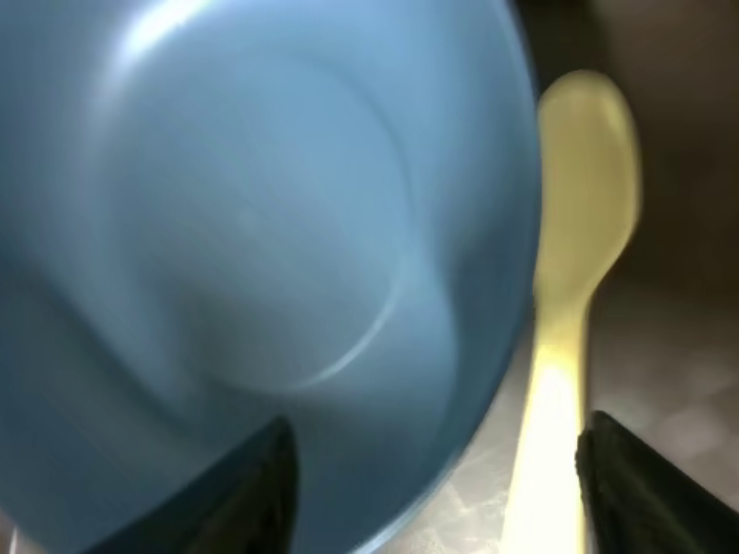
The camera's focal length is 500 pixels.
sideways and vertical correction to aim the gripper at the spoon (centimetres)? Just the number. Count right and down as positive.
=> [+4.0, -5.5]
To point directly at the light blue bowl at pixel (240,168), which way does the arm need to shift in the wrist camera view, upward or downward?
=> up
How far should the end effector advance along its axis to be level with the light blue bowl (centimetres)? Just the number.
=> 10.2
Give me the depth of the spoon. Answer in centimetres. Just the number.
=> 13.2
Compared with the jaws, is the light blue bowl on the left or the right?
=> left
